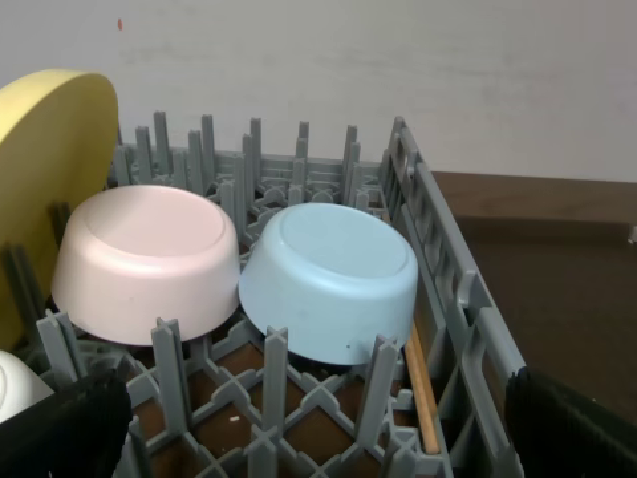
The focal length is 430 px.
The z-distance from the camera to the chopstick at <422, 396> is 26.4 centimetres.
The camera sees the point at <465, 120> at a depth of 59.4 centimetres.
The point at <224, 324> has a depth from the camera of 32.2 centimetres.
